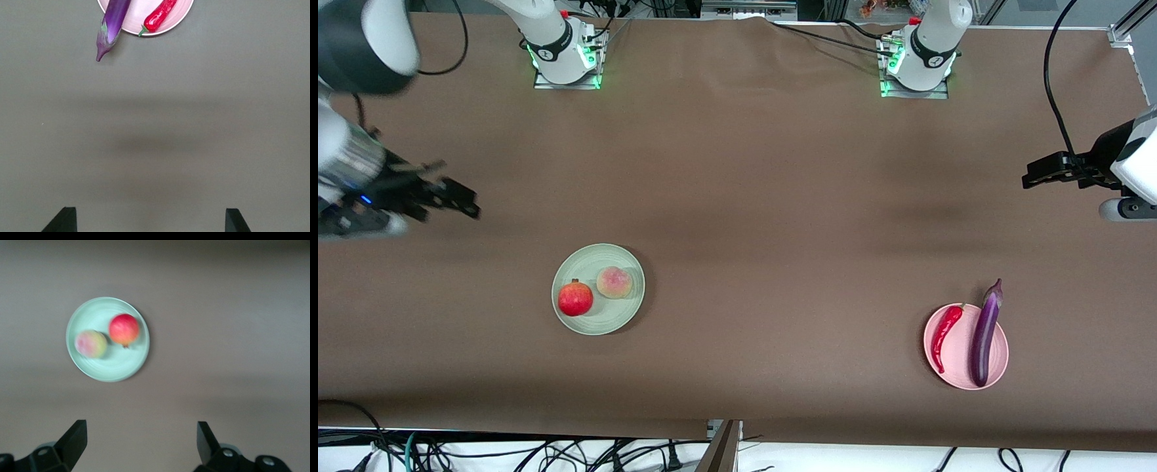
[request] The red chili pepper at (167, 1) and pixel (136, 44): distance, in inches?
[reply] 4.1
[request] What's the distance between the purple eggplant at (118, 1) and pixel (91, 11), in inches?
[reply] 3.1
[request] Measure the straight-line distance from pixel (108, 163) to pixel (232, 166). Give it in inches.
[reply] 11.7
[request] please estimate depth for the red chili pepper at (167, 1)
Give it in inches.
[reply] 19.3
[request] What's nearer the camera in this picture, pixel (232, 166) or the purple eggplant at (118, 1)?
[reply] purple eggplant at (118, 1)
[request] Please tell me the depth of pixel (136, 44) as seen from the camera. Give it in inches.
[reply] 21.0
